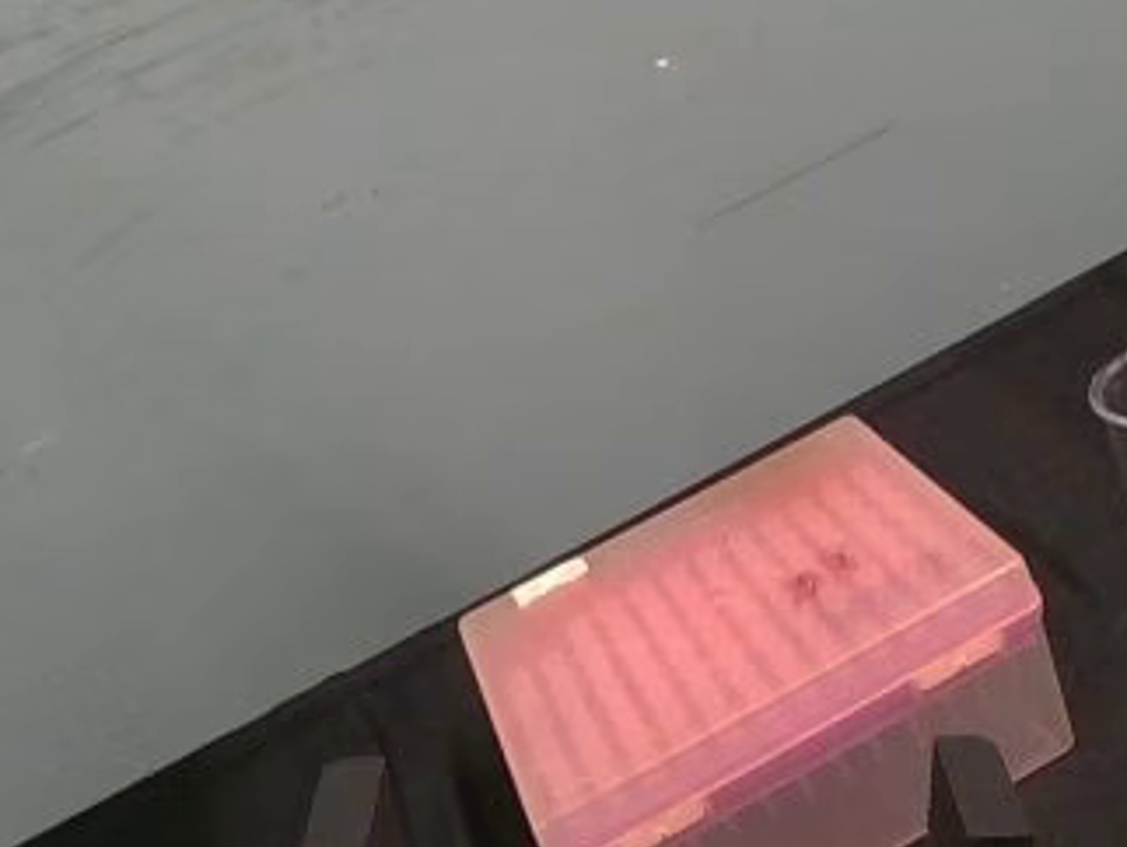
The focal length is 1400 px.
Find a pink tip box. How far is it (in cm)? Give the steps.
Position in the image: (722, 691)
Endpoints: (529, 819), (1013, 551)
Size in pixels = sqrt((1013 - 529)^2 + (819 - 551)^2) = 553 px
Actual size: about 11.6 cm
Distance from the camera = focal length * actual size / size in pixels = 1400 * 11.6 / 553 = 29.4 cm
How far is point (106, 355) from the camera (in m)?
0.63
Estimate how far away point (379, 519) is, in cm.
69.6
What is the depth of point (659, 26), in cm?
66.1
